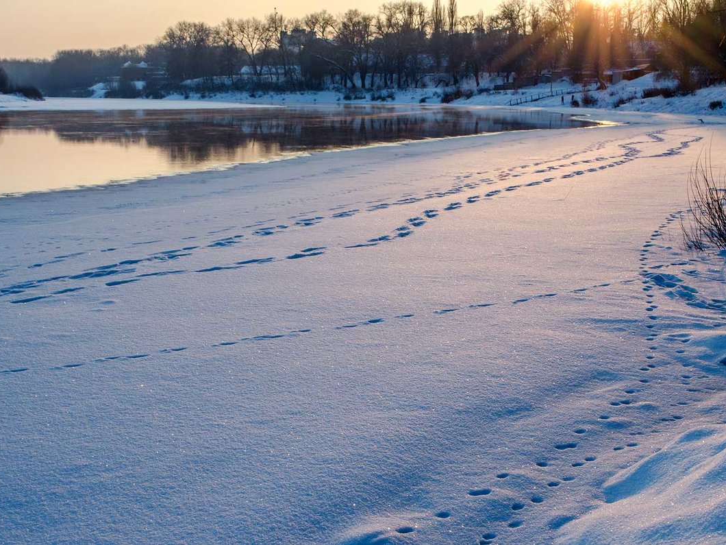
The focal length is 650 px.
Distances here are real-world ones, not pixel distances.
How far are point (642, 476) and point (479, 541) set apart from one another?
845 mm

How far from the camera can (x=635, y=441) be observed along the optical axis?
3.15m

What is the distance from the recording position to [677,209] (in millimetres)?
8576

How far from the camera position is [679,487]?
260 centimetres

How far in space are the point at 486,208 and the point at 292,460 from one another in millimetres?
6631

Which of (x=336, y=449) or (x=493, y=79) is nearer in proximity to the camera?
(x=336, y=449)

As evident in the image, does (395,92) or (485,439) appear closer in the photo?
(485,439)

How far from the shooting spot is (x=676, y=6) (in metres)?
60.1

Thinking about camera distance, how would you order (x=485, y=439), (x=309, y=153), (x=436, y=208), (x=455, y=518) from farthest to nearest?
(x=309, y=153)
(x=436, y=208)
(x=485, y=439)
(x=455, y=518)

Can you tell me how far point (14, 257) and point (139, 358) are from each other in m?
3.45

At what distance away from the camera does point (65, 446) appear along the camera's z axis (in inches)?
123

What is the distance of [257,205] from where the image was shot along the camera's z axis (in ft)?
31.9

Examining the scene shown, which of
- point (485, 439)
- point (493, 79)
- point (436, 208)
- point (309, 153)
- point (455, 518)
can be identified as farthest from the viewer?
point (493, 79)

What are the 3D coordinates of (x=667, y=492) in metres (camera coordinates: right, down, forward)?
(1.22, 0.88, 2.59)

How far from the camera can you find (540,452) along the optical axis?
10.0 ft

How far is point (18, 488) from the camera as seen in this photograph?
110 inches

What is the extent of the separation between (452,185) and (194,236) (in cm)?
523

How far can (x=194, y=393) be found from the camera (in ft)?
12.0

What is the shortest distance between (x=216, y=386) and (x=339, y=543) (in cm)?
154

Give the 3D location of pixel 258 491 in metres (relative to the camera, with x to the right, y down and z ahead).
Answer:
(-0.44, 0.92, 2.75)

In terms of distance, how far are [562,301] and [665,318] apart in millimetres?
749

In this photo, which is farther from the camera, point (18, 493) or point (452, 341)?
point (452, 341)

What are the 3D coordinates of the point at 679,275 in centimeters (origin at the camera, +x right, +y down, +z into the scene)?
(285, 2, 580)
